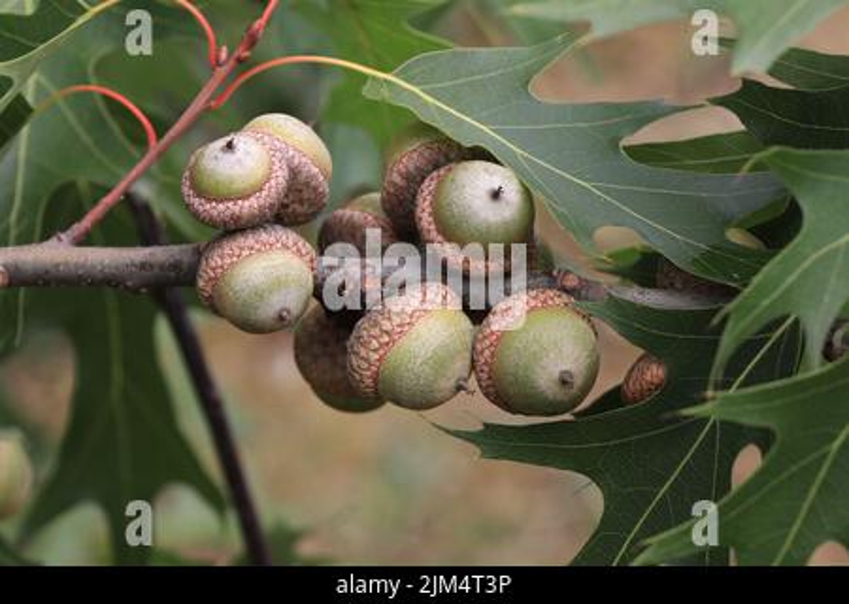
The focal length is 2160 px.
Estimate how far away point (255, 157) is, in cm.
33.4
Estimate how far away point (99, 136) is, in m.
0.421
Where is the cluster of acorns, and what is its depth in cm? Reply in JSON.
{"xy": [410, 319], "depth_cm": 32.9}
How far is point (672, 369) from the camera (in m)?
0.334
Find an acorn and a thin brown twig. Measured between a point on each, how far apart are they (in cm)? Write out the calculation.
Acorn: at (412, 348), depth ≈ 32.8 cm
Thin brown twig: at (206, 393), depth ≈ 43.9 cm
Offset in the image plane ≈ 4.4 cm
Depth offset = 43.9 − 32.8 = 11.1 cm
Total distance = √(offset in the image plane² + depth offset²) = √(4.4² + 11.1²) = 11.9 cm
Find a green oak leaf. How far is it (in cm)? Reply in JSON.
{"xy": [580, 155], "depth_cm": 34.2}
